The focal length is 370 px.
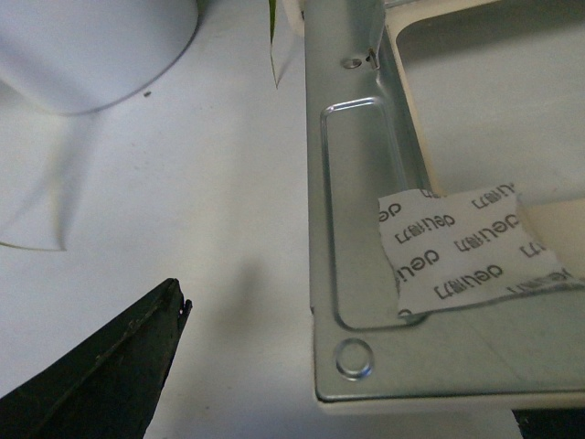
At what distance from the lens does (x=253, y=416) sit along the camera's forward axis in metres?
0.120

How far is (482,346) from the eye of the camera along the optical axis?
0.069m

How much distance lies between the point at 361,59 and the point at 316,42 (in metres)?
0.025

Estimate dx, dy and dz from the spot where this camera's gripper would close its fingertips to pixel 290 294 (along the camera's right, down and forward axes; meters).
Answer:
(-0.011, 0.008, 0.039)

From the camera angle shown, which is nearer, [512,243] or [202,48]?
[512,243]

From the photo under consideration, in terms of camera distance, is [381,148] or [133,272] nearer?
[381,148]

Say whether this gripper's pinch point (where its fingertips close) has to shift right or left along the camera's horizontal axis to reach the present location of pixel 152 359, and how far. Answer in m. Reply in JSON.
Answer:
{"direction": "left", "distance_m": 0.042}

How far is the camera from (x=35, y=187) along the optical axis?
0.222 meters

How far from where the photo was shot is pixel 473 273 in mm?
77

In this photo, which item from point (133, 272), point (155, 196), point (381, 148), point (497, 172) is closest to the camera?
point (381, 148)

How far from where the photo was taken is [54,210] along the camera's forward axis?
20.5cm

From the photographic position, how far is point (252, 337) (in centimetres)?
13.5

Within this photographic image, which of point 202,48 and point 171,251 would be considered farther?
point 202,48

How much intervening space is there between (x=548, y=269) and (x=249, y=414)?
0.098m

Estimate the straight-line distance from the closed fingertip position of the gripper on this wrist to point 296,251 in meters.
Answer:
0.050

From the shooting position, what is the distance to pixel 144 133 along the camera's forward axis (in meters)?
0.222

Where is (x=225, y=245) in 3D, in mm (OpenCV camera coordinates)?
(-29, 9, 161)

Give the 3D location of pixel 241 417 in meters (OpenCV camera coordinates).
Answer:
(-0.017, 0.064, 0.121)

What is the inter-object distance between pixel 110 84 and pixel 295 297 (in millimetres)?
184

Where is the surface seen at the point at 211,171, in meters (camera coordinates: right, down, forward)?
(-0.041, -0.027, 0.188)

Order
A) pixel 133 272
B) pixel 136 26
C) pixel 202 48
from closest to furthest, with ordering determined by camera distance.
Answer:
pixel 133 272 < pixel 136 26 < pixel 202 48

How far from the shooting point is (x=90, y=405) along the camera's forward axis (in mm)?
64

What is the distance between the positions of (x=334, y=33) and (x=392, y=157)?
72 mm

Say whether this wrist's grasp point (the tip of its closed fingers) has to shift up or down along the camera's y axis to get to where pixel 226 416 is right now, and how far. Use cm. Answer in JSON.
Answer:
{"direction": "down", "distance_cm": 4.6}

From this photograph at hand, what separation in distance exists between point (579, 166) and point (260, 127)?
0.466ft

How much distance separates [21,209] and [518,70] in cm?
27.7

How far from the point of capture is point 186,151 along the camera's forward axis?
0.202m
